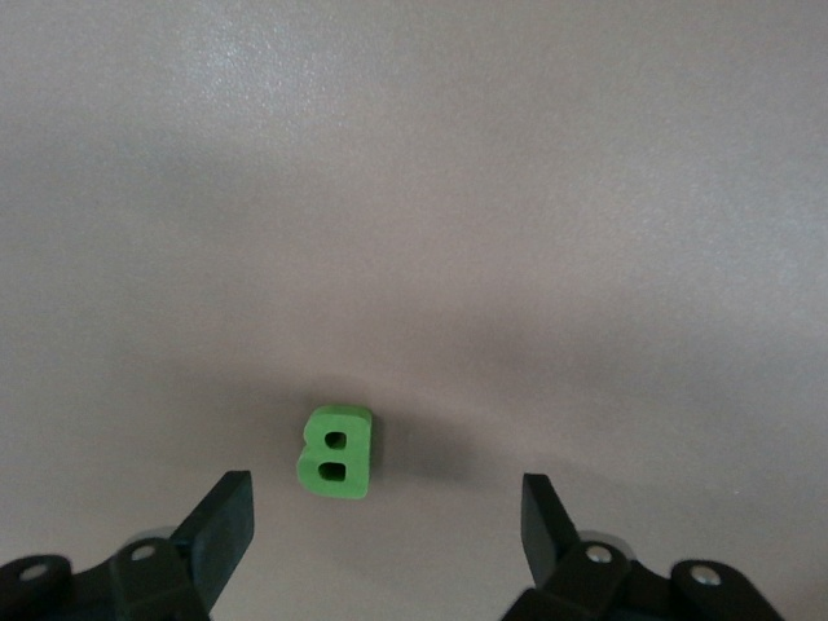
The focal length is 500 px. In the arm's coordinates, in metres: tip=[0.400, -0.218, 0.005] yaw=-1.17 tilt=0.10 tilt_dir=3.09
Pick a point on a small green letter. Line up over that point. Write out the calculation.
Small green letter: pixel (334, 459)
Where the gripper would land: (391, 481)
Gap right in the image ≈ -0.019 m
Gap up in the image ≈ 0.012 m
Image right, in the arm's axes = (cos(yaw), sin(yaw)) = (cos(-1.17), sin(-1.17)) = (0.390, -0.921)
Image up, in the arm's axes = (-sin(yaw), cos(yaw)) = (0.921, 0.390)
Move = gap right × image right + gap up × image up = -0.019 × (0.390, -0.921) + 0.012 × (0.921, 0.390) = (0.004, 0.022) m
Goal = tip + move = (0.400, -0.218) + (0.004, 0.022) = (0.404, -0.196) m
Distance to move = √(0.004² + 0.022²) = 0.022 m
Lined up before moving (within 0.02 m)? 0.022 ≥ 0.02, so no
